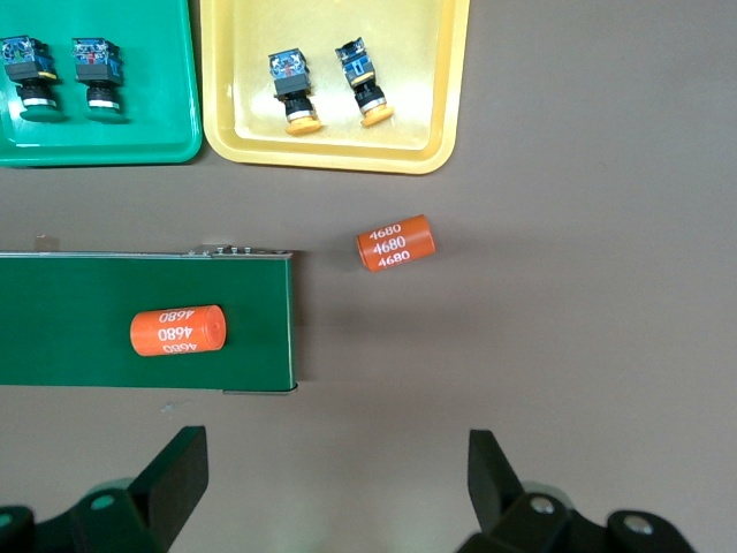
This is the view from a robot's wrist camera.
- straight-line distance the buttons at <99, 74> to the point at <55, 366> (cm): 32.1
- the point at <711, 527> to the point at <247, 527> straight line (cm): 65.0
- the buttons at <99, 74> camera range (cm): 45.5
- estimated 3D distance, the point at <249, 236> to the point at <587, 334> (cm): 42.9
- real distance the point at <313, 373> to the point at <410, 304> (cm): 15.3
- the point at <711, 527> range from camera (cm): 61.5
